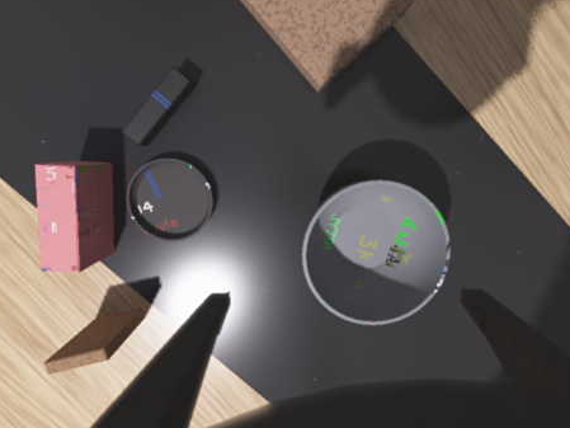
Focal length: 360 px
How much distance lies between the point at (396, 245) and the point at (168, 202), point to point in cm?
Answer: 16cm
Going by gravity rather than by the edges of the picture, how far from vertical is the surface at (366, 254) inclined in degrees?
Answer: 90°
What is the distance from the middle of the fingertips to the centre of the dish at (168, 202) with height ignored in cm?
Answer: 10cm
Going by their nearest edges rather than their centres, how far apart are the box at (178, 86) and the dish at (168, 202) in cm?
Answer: 1cm
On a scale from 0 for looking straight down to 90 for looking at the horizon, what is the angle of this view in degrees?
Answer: 11°
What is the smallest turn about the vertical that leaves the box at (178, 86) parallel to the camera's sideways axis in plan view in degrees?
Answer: 50°
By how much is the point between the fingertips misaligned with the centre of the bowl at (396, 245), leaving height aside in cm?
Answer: 4cm
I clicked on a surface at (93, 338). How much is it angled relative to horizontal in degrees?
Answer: 90°
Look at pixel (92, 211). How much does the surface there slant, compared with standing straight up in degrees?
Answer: 0°
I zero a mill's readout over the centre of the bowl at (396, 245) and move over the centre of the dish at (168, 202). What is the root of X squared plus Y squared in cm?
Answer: 14cm
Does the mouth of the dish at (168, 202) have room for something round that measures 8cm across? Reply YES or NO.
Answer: NO
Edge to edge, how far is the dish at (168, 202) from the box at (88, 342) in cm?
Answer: 6cm
